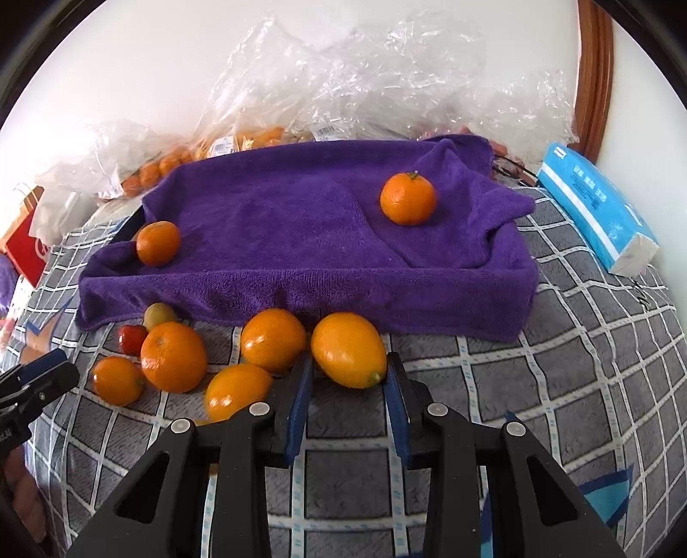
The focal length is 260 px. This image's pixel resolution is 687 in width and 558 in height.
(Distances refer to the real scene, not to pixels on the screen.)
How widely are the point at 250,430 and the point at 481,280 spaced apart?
0.116m

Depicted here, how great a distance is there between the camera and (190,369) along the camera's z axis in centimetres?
11.2

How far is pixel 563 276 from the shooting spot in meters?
0.156

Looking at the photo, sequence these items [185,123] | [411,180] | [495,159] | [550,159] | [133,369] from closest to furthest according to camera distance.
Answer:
[133,369]
[411,180]
[550,159]
[495,159]
[185,123]

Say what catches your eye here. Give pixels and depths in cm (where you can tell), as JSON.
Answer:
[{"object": "purple towel", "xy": [301, 241], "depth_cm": 18.9}, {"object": "blue tissue pack", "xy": [597, 206]}, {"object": "stem", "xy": [413, 175], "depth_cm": 18.0}, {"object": "oval orange fruit", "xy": [349, 349], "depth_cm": 10.6}, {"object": "yellowish fruit", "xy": [159, 314], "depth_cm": 13.0}, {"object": "red fruit", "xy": [132, 339], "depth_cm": 12.3}]

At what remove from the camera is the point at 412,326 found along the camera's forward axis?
0.134m

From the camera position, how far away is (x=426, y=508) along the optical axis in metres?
0.080

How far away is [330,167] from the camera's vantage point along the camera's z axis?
0.859 feet

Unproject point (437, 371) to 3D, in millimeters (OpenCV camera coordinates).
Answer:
(45, 40, 124)

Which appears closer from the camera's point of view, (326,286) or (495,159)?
(326,286)

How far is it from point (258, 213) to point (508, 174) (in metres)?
0.284

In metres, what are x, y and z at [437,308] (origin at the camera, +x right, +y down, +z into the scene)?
(0.044, 0.008, 0.126)

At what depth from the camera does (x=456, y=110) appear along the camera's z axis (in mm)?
233

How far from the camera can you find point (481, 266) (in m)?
0.159

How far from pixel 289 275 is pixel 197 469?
3.62 inches

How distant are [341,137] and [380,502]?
13.28 inches

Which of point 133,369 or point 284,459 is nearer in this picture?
point 284,459

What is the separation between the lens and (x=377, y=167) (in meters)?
0.257
